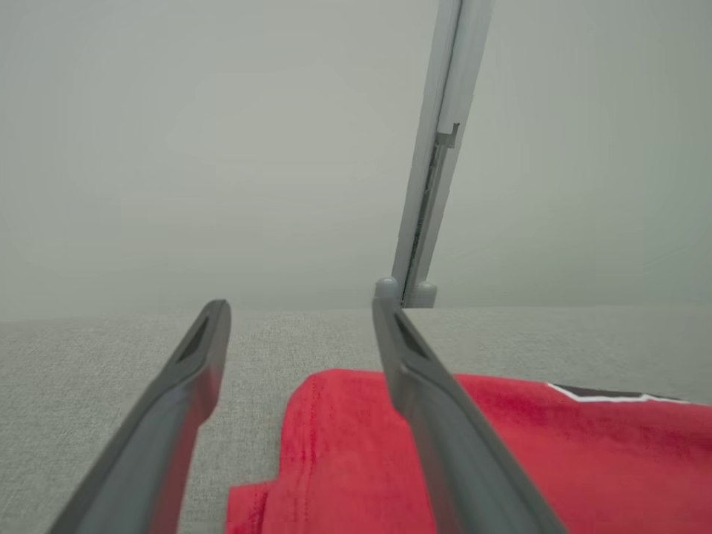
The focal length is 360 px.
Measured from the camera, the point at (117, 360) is 248 mm away.
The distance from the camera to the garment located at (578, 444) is 181 mm.
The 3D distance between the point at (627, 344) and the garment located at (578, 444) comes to 201 mm.
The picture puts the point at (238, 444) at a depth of 193 mm.
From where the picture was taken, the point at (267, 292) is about 650 mm away.
